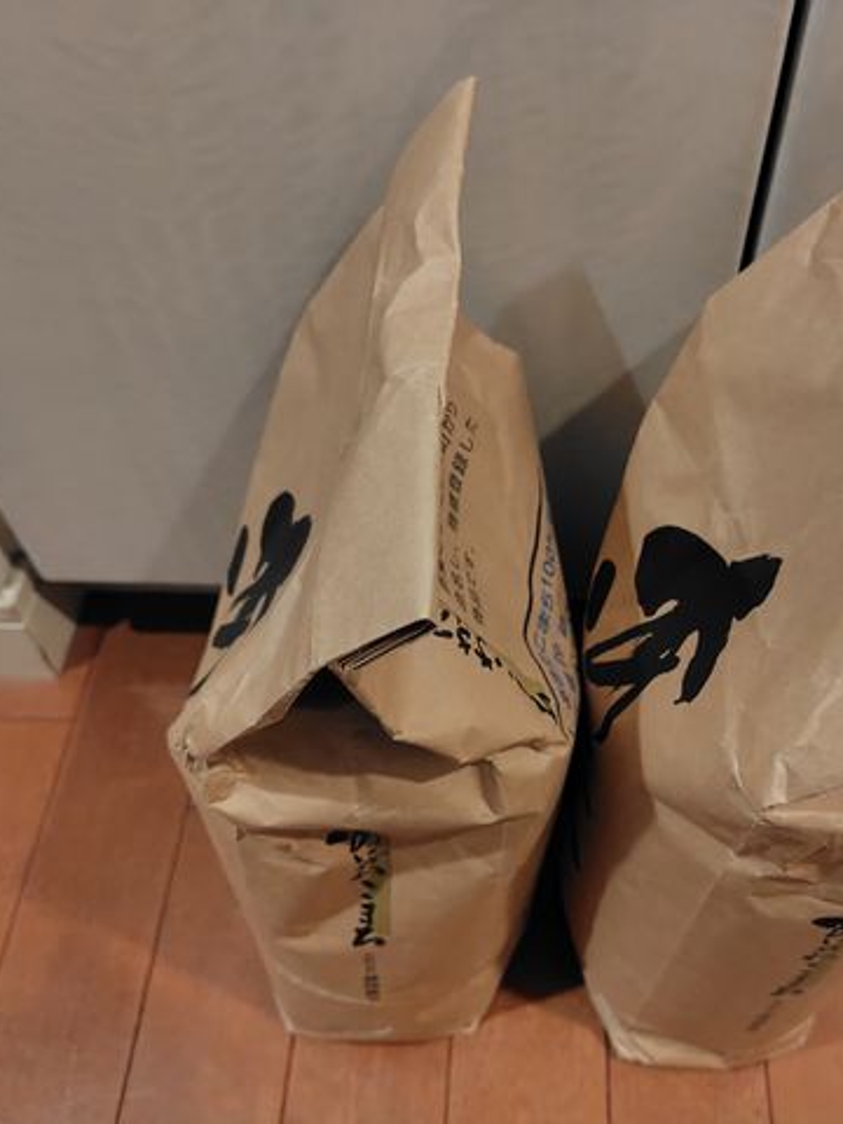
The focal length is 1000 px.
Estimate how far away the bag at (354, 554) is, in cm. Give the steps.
Edge pixels: (474, 84), (233, 894)
Physical span ~ 34.4 cm
Apparent span = sqrt((474 - 233)**2 + (894 - 84)**2) = 845 px
Depth = focal length * physical span / apparent span = 1000 * 34.4 / 845 = 40.7 cm
